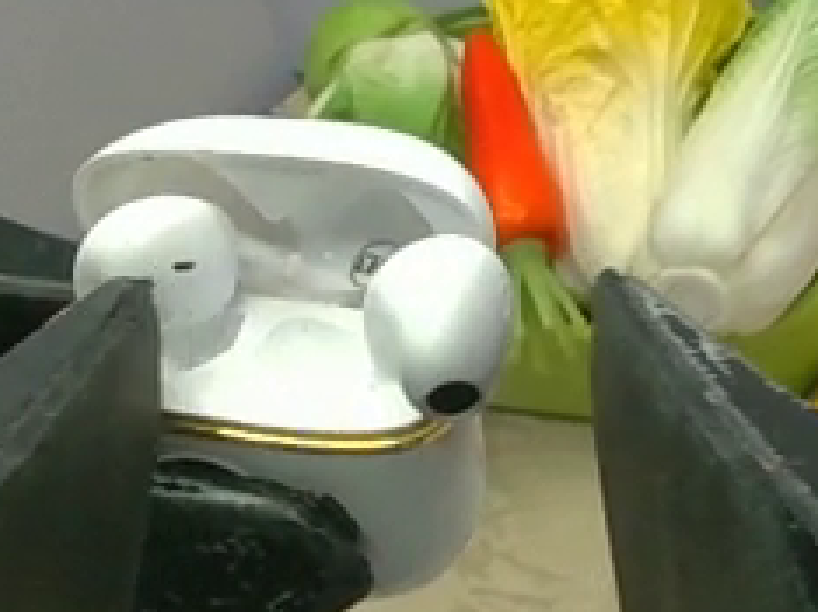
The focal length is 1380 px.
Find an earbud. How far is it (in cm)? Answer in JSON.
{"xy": [442, 295], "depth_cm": 14.1}
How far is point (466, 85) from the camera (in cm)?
67.9
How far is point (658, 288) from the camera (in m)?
0.554
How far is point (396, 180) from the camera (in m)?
0.154
